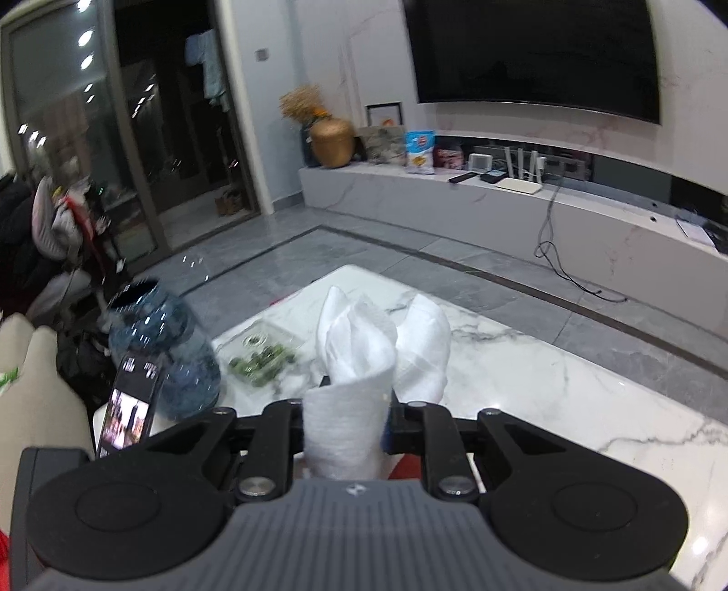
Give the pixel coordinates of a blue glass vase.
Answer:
[173,346]

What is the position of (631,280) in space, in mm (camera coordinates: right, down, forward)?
(1073, -103, 1019)

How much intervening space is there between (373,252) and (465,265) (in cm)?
48.2

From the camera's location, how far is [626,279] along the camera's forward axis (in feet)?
3.40

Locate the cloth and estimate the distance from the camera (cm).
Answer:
[360,364], 12.8 cm

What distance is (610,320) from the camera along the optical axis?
999 millimetres

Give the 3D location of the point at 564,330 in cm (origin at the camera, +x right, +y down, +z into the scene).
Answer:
(70.6, 8.1, 101.8)

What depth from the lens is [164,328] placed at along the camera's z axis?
0.34m

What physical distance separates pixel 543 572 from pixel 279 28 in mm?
2917

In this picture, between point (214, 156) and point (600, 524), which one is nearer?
point (600, 524)

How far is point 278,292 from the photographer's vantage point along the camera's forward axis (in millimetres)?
1525

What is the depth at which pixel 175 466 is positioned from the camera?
0.188 feet

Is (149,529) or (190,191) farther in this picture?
(190,191)

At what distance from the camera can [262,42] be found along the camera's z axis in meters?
1.91

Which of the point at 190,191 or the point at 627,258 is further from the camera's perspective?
the point at 190,191

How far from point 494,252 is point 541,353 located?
3.922 ft

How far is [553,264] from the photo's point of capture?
127.8 centimetres

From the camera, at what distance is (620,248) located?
1.01 meters

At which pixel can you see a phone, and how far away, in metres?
(130, 409), 0.252 metres

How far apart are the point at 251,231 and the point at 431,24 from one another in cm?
179.6
